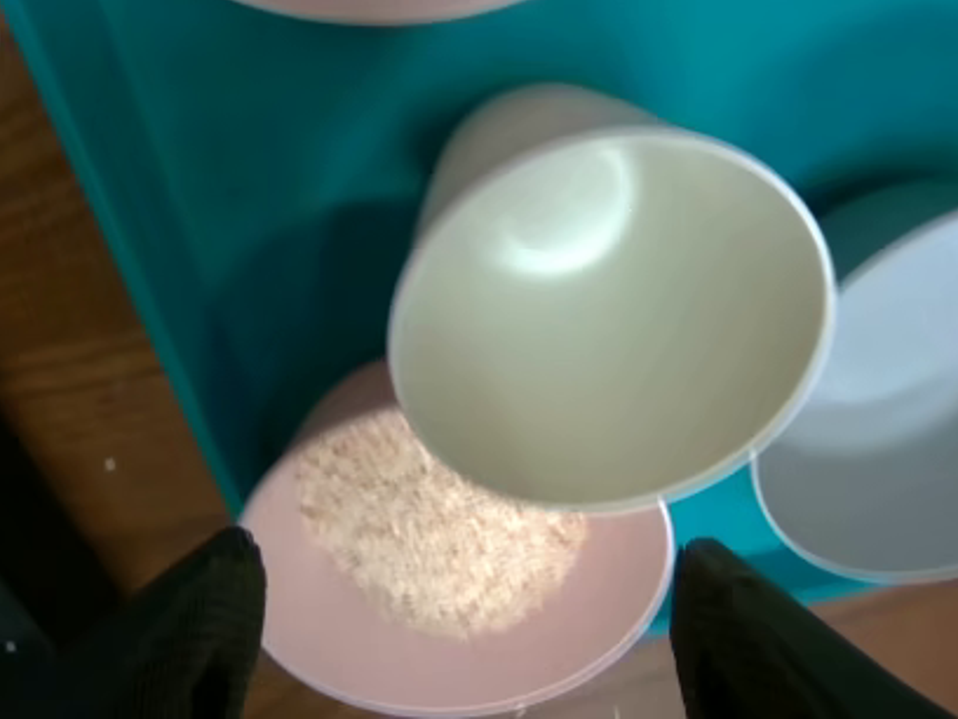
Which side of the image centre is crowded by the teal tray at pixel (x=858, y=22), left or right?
right
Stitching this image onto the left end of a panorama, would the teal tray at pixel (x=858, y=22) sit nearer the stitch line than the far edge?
yes
